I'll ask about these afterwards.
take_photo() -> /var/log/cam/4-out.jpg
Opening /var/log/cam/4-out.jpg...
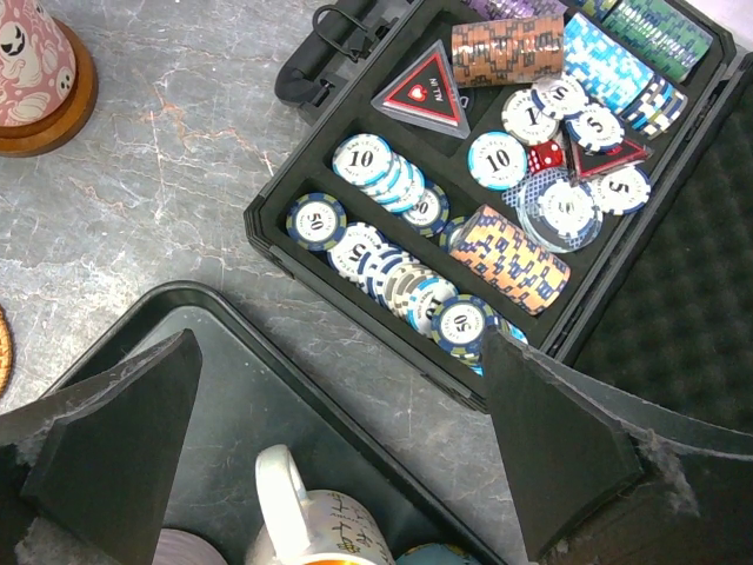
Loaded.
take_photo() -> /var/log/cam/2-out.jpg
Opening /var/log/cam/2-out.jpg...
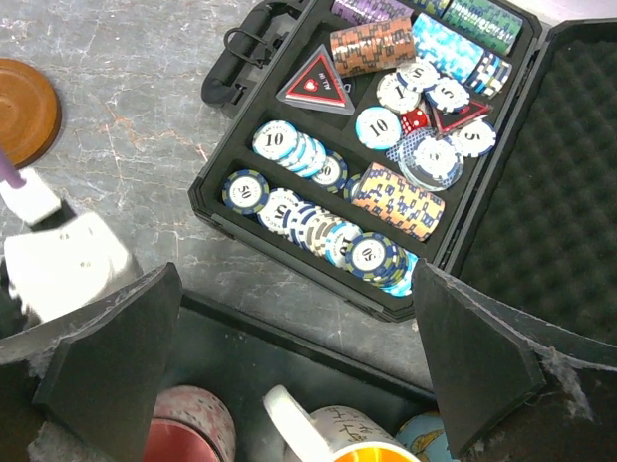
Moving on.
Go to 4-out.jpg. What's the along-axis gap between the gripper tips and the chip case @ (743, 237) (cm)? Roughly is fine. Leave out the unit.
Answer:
15
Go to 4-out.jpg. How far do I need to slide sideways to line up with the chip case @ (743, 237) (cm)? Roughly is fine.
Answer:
right by 26
